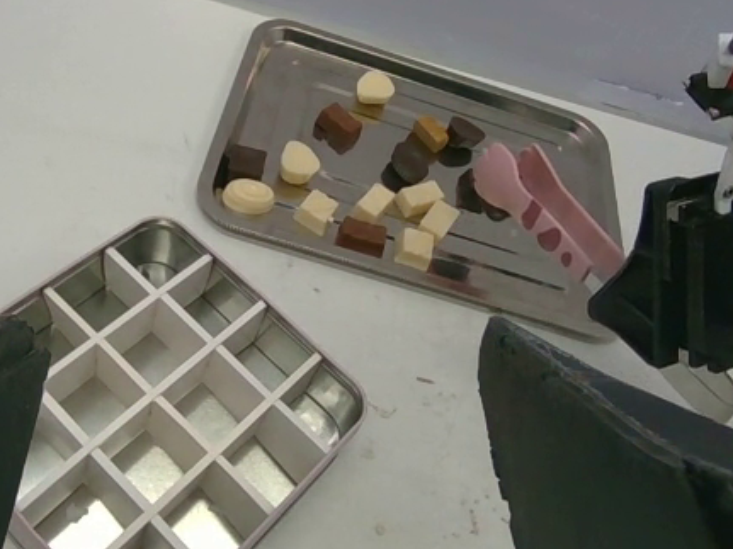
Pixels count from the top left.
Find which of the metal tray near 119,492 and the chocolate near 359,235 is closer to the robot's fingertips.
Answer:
The metal tray.
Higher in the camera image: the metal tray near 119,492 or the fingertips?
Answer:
The fingertips.
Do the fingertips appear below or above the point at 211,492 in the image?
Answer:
Above.
